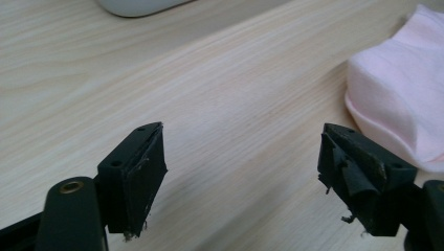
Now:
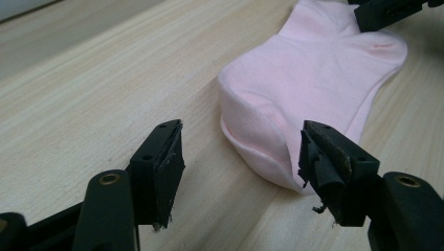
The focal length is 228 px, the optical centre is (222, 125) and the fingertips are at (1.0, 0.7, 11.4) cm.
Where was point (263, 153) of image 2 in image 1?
[389, 130]
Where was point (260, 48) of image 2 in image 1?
[377, 48]
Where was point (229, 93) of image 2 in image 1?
[366, 74]
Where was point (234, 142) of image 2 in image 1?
[359, 118]
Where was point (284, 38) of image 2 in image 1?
[399, 42]
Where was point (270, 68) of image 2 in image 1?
[386, 66]
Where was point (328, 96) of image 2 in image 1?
[442, 98]
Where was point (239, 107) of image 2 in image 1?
[375, 87]
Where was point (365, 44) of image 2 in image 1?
out of view
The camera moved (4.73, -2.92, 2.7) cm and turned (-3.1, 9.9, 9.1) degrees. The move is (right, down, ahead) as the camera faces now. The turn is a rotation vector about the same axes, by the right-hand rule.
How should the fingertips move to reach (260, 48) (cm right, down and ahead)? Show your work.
In image 1: (377, 48)
Lens distortion: small
Without the rotation = (377, 48) rotated by (3.1, -9.9, -9.1) degrees = (314, 22)
Parallax in x = 314 − 260 = 54 px
Pixels from centre = 314 − 222 = 92 px
Depth = (focal length × move right − pixels from centre × move ahead) ÷ parallax = (228 × 4.73 − 92 × 2.7) ÷ 54 = (1078.44 − 248.4) ÷ 54 = 830.04 ÷ 54 = 15.4 cm
Right of the camera = (x − centre x) × depth ÷ focal length = (260 − 222) × 15.4 ÷ 228 = 2.6 cm
Down from the camera = (y − centre y) × depth ÷ focal length = (48 − 125) × 15.4 ÷ 228 = -5.2 cm
From the fingertips = (right, down, depth) − fingertips = (2.6, -5.2, 15.4) − (1.0, 0.7, 11.4) = (1.6, -5.9, 4.0) cm
Between the fingers? no
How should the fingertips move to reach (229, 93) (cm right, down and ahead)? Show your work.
In image 1: (366, 74)
Lens distortion: small
Without the rotation = (366, 74) rotated by (3.1, -9.9, -9.1) degrees = (308, 48)
Parallax in x = 308 − 229 = 79 px
Pixels from centre = 308 − 222 = 86 px
Depth = (focal length × move right − pixels from centre × move ahead) ÷ parallax = (228 × 4.73 − 86 × 2.7) ÷ 79 = (1078.44 − 232.2) ÷ 79 = 846.24 ÷ 79 = 10.7 cm
Right of the camera = (x − centre x) × depth ÷ focal length = (229 − 222) × 10.7 ÷ 228 = 0.3 cm
Down from the camera = (y − centre y) × depth ÷ focal length = (93 − 125) × 10.7 ÷ 228 = -1.5 cm
From the fingertips = (right, down, depth) − fingertips = (0.3, -1.5, 10.7) − (1.0, 0.7, 11.4) = (-0.7, -2.2, -0.7) cm
Between the fingers? no
